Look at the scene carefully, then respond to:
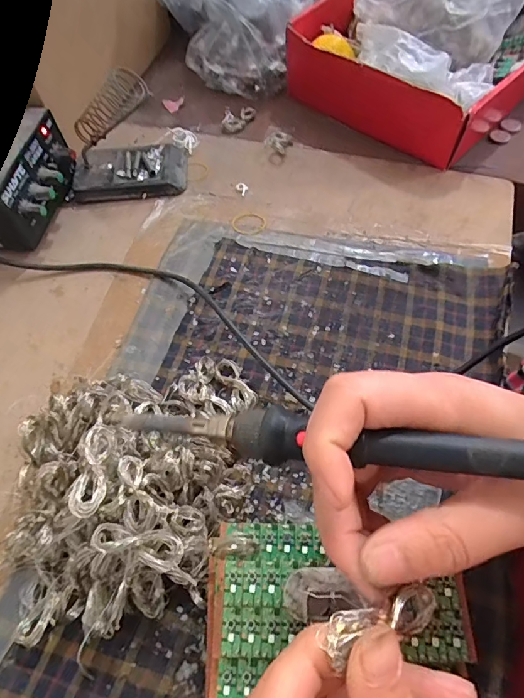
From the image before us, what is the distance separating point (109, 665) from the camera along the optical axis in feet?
0.81

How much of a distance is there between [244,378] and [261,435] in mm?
158

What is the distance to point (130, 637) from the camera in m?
0.25

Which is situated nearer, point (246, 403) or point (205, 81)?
point (246, 403)

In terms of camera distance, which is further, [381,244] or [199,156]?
[199,156]

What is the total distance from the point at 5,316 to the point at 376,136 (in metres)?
0.40

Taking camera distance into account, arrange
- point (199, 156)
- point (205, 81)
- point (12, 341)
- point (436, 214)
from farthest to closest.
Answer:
point (205, 81)
point (199, 156)
point (436, 214)
point (12, 341)

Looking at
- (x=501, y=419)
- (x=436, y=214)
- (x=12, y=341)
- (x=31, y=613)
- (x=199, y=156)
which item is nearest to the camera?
(x=501, y=419)

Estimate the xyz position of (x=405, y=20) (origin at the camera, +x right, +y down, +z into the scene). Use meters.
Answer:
(0.147, -0.338, 0.452)

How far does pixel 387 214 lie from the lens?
406 mm

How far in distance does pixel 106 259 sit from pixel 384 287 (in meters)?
0.25

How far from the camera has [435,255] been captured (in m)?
0.38

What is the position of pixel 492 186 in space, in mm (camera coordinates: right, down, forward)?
(220, -155, 420)

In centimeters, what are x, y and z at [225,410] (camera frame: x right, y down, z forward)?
(-2.6, 4.3, 31.2)

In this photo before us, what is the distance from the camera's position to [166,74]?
54.8cm

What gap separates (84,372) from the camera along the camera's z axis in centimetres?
34.3

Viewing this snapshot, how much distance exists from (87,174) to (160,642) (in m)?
0.40

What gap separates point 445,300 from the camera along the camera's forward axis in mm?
355

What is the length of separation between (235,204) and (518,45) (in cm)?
34.5

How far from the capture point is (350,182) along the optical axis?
43.0 cm

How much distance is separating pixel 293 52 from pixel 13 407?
43.2 centimetres

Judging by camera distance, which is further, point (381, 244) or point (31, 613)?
point (381, 244)

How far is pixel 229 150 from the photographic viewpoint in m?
0.47
